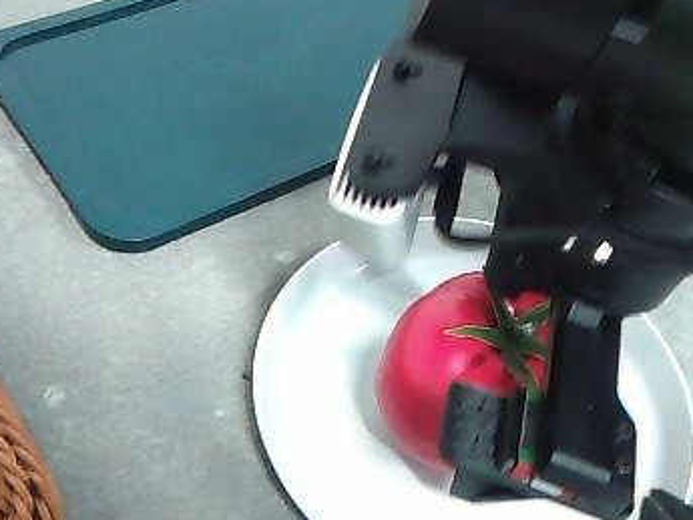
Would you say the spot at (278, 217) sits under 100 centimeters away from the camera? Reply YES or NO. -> YES
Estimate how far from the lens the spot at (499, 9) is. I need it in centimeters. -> Approximately 21.7 centimeters.
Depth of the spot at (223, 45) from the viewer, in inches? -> It's roughly 20.2 inches from the lens.
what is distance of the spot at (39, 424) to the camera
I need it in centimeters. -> 36.0 centimeters from the camera.
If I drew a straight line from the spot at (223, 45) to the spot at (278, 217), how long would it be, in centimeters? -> ~12.5 centimeters
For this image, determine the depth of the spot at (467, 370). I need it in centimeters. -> The spot at (467, 370) sits about 33.0 centimeters away.
